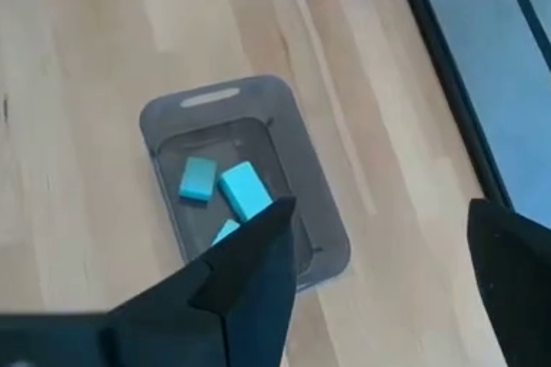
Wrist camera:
<question>The small teal block at column 243, row 189 — depth (inches)? Round it.</question>
<answer>18 in</answer>
<question>Looking at this frame, should the TCP go left to align with the small teal block at column 243, row 189? True or false?</question>
<answer>true</answer>
